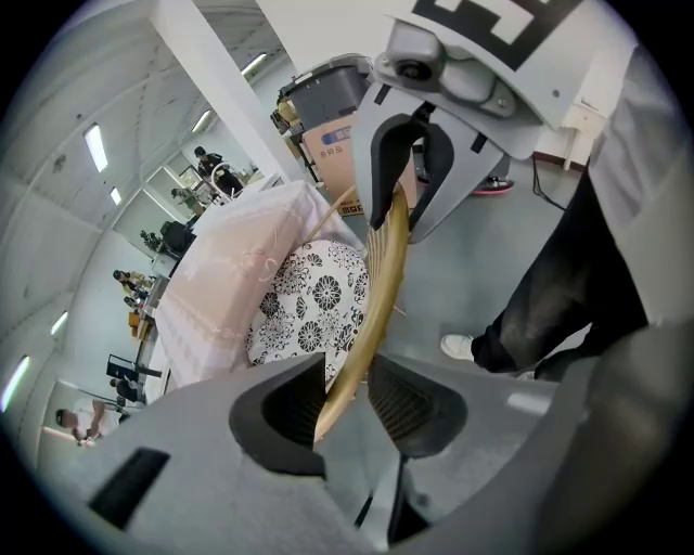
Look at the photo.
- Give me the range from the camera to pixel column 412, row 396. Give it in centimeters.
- 5.4 cm.
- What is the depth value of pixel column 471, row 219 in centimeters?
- 88.8 cm.
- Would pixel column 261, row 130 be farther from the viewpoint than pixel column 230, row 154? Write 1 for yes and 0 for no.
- 0
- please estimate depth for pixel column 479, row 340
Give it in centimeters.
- 48.2 cm.
